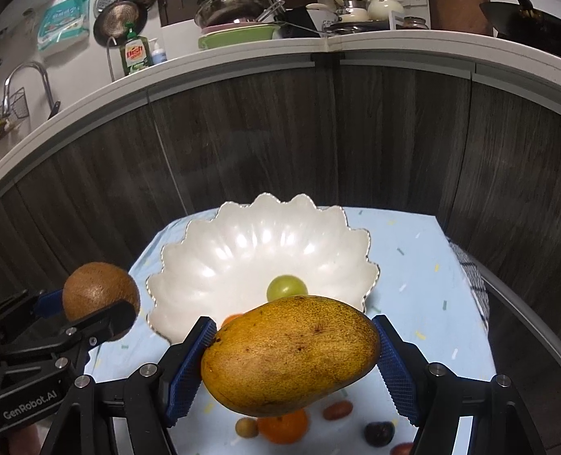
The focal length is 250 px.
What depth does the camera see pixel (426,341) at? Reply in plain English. Relative to the camera, pixel (426,341) sits at a depth of 9 in.
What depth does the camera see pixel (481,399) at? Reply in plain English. Relative to the camera, pixel (481,399) sits at a depth of 2 in.
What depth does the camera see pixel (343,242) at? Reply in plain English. Relative to the camera, pixel (343,242) sits at a depth of 13 in.
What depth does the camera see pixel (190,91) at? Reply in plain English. Relative to the camera, pixel (190,91) sits at a depth of 18 in.
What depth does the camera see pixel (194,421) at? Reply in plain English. Relative to the camera, pixel (194,421) sits at a depth of 8 in.
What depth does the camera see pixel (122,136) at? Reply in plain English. Relative to the camera, pixel (122,136) sits at a depth of 17 in.
